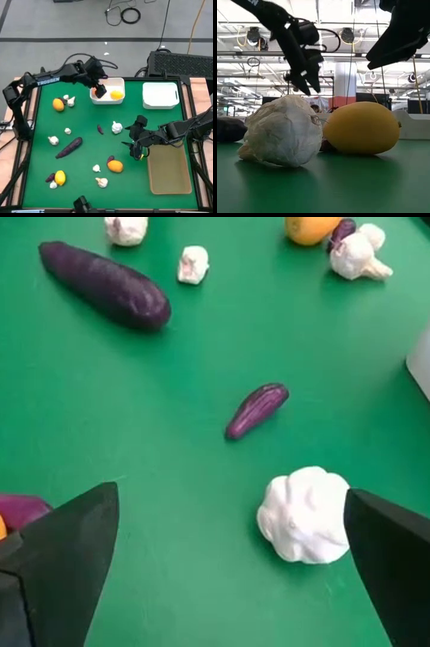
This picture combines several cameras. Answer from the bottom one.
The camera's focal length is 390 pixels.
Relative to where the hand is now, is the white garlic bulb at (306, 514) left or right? right
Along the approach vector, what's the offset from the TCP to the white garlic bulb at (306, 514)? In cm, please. 8.8
